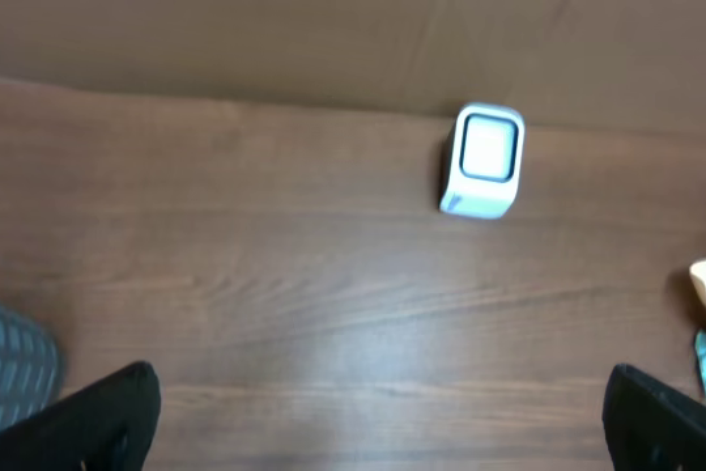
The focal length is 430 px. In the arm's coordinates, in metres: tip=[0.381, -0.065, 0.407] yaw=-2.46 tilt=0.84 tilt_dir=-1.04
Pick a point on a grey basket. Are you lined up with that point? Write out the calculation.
Grey basket: at (7, 351)
Going straight down, the gripper lands at: (313, 398)
Gap right in the image ≈ -0.247 m
Gap up in the image ≈ 0.030 m
Image right, in the arm's axes = (cos(yaw), sin(yaw)) = (cos(-2.46), sin(-2.46)) = (-0.777, -0.630)
Image up, in the arm's axes = (-sin(yaw), cos(yaw)) = (0.630, -0.777)
Move = gap right · image right + gap up · image up = -0.247 · (-0.777, -0.630) + 0.030 · (0.630, -0.777) = (0.211, 0.132) m
Target = tip + move = (0.381, -0.065) + (0.211, 0.132) = (0.592, 0.067) m
Length of the move = √(0.211² + 0.132²) = 0.249 m
Lined up (within 0.02 m)? 0.249 ≥ 0.02, so no
